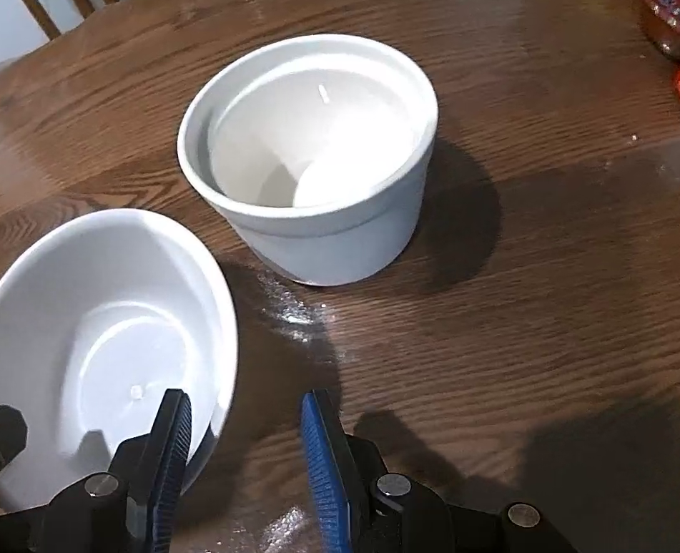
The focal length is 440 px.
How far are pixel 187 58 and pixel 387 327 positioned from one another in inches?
9.01

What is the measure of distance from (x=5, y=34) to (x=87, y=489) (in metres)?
1.435

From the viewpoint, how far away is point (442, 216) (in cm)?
18.2

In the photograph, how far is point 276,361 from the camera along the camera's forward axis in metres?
0.162

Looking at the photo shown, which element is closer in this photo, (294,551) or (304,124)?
(294,551)

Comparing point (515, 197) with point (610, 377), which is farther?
point (515, 197)

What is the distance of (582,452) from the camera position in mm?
133

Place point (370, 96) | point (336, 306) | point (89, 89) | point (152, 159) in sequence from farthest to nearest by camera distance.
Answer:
point (89, 89) → point (152, 159) → point (336, 306) → point (370, 96)

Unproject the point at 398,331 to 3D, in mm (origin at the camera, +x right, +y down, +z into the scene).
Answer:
(22, 20, 162)

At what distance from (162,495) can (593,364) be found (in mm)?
151

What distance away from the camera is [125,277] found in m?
0.157

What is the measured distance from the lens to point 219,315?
0.119 metres

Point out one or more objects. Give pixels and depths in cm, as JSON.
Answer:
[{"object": "tall white pot", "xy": [315, 172], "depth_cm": 17.3}, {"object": "white bowl", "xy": [101, 329], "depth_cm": 16.5}]

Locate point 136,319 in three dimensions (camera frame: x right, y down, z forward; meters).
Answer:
(-0.082, 0.018, 0.166)

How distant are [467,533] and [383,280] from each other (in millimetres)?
110

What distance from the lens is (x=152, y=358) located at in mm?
161

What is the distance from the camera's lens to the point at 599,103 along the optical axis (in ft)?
0.665

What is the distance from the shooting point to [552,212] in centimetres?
17.7
